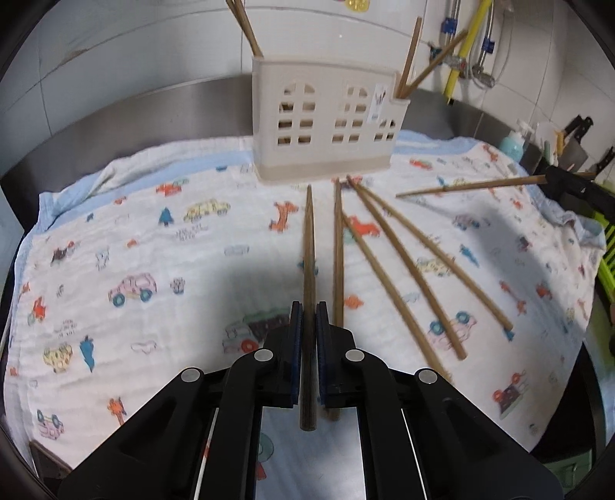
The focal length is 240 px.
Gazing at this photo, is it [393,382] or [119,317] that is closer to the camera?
[393,382]

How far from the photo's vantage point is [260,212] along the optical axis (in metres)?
0.231

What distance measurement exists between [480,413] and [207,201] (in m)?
0.269

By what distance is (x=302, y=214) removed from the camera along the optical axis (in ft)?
0.772

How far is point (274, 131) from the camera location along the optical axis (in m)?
0.218

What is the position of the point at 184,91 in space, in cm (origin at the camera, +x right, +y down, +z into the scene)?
(-16.5, -20.7, 22.9)

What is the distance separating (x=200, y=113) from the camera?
0.860ft

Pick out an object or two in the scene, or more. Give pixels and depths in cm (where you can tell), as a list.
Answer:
- knife holder [573, 142]
- printed cloth [135, 250]: 18.3 cm
- wooden chopstick [308, 246]: 20.4 cm
- cream utensil caddy [327, 123]: 22.8 cm

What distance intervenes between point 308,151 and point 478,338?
0.839 ft

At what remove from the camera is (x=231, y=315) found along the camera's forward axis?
158 mm

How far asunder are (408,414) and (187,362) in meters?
0.137

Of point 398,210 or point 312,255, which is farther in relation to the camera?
point 398,210

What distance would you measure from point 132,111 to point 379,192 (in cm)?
35.0

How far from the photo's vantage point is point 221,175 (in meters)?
0.268

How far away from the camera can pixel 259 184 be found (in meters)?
0.262

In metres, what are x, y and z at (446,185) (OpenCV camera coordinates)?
(0.212, -0.097, 0.314)

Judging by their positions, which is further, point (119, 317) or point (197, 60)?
point (197, 60)

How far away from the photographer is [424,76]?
19.5 centimetres
